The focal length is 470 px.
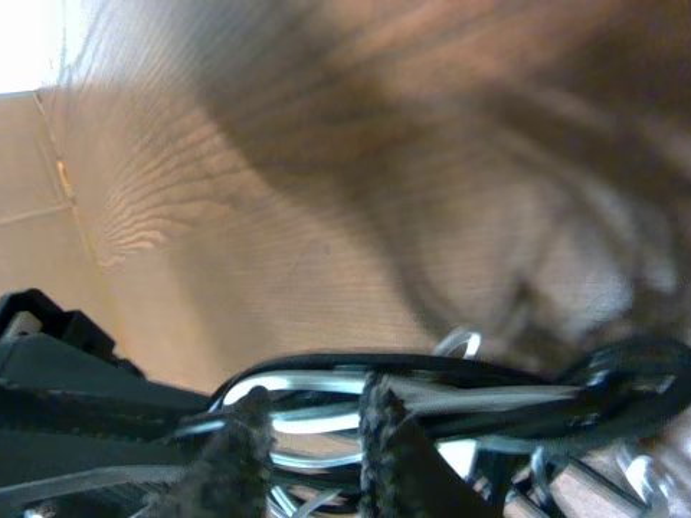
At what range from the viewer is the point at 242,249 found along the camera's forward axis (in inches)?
12.08

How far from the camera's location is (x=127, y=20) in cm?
34.1

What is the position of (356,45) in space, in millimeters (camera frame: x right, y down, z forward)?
(4, -79, 173)

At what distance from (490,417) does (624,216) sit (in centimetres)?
6.1

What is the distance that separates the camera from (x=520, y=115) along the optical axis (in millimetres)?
135

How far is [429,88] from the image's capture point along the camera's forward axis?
155 mm

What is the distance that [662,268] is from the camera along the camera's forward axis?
4.73 inches

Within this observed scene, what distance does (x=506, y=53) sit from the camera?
132 mm

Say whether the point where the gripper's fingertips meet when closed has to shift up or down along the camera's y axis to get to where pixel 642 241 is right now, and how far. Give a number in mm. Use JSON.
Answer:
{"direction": "up", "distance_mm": 39}

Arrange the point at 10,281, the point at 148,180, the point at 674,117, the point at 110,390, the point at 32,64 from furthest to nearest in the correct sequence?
the point at 10,281, the point at 32,64, the point at 148,180, the point at 110,390, the point at 674,117

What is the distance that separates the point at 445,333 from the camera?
185 millimetres

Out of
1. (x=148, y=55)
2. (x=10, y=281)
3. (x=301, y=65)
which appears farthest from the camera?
(x=10, y=281)

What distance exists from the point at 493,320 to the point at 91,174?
2.058ft

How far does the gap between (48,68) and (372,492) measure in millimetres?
783

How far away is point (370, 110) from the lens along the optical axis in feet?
0.583

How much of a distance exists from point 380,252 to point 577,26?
0.107 metres

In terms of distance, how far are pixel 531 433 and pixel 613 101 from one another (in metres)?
0.082

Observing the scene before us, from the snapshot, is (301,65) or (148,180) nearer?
(301,65)

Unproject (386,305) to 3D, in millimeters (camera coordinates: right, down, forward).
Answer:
(18, 21, 208)

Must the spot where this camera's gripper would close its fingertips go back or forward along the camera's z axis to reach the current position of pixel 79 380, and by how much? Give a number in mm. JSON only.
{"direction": "forward", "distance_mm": 41}

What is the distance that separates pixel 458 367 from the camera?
5.03 inches

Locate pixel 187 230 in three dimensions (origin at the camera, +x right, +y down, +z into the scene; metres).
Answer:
(-0.132, -0.023, 0.381)

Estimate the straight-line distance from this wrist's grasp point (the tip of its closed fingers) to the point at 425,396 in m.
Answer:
0.036

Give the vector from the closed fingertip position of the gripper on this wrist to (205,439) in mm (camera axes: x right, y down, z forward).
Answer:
(-32, 17, 36)

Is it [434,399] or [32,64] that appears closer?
[434,399]

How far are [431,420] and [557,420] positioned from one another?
1.18 inches

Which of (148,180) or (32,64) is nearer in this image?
(148,180)
